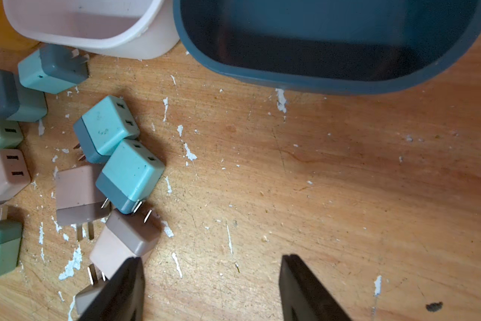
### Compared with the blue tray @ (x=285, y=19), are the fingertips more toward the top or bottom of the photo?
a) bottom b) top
a

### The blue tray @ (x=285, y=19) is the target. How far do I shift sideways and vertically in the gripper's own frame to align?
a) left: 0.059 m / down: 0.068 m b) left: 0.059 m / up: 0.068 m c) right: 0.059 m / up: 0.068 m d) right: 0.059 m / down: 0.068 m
c

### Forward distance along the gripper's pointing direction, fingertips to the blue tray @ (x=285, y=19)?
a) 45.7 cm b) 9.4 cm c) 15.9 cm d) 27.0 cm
c

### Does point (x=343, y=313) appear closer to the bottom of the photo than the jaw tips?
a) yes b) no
a

